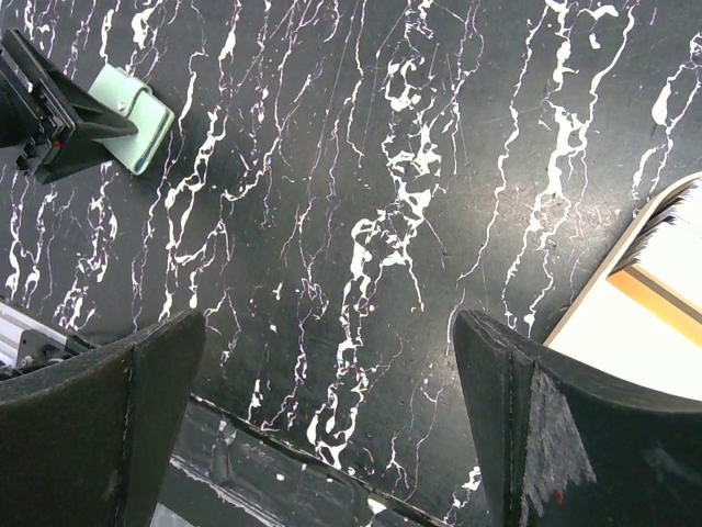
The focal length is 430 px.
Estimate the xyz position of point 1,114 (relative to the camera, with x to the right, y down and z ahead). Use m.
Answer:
(-0.288, -0.125, 0.351)

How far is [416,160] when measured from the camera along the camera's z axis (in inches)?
13.66

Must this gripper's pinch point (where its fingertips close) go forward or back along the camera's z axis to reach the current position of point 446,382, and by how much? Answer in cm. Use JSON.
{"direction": "forward", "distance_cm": 18.8}

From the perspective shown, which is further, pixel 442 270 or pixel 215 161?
pixel 215 161

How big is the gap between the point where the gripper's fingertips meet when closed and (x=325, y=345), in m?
0.23

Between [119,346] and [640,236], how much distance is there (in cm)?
28.4

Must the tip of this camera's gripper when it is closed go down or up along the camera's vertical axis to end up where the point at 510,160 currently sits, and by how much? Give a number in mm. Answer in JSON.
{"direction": "up", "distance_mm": 96}

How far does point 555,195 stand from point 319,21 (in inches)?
9.92

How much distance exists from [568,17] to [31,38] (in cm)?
60.8

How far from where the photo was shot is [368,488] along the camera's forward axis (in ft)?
1.20

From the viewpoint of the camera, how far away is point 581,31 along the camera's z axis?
0.30 metres

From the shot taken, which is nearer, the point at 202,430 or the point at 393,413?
the point at 393,413

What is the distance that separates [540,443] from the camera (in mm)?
85

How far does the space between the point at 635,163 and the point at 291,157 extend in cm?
26.9

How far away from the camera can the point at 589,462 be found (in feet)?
0.22

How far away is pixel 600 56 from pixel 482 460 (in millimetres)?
300

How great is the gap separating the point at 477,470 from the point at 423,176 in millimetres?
232

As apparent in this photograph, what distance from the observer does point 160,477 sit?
109 mm

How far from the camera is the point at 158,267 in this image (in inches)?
17.79

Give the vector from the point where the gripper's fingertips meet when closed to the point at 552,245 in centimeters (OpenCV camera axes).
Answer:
(15.2, -3.3, 16.0)

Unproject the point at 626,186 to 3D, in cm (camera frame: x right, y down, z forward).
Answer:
(18.7, -5.6, 29.1)

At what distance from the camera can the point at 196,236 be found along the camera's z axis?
0.43m

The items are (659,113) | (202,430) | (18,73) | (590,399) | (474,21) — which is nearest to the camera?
(590,399)

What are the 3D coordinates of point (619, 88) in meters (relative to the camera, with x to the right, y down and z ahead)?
(0.183, -0.123, 0.293)

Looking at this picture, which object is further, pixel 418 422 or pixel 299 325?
pixel 299 325

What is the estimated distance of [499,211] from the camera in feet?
1.06

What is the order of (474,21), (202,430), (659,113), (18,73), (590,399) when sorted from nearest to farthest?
(590,399) < (659,113) < (474,21) < (18,73) < (202,430)
